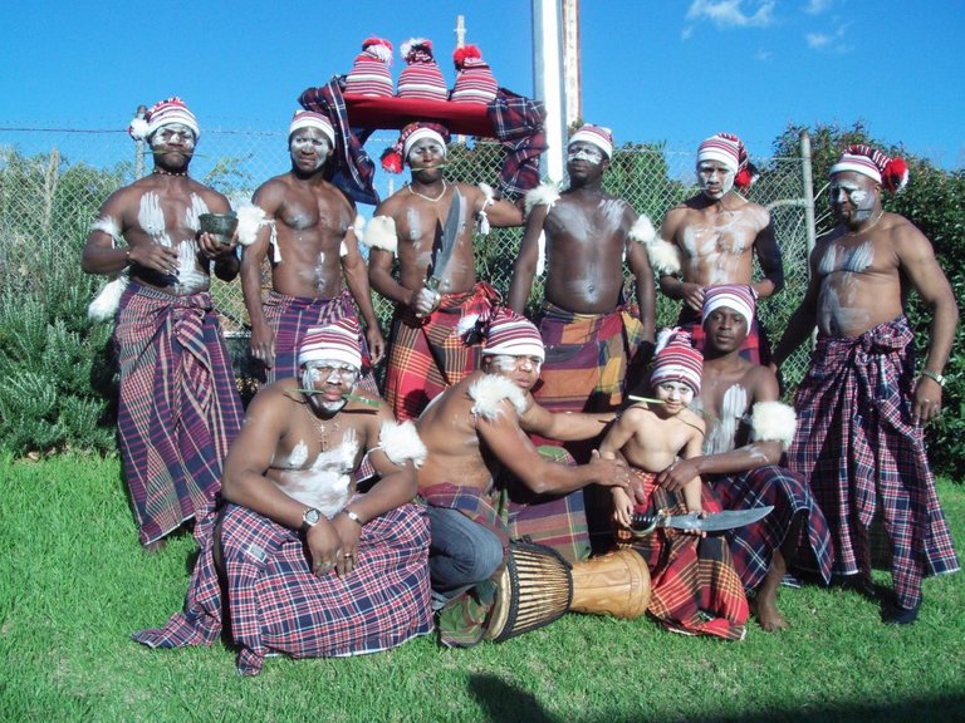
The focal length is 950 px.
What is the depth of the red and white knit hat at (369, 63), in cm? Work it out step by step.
Edges: (371, 37), (371, 97)
Real span ≈ 37.3 cm
Apparent span = 97 - 37 = 60 px
Distance from the camera = focal length × real span / apparent span = 950 × 37.3 / 60 = 590.6 cm
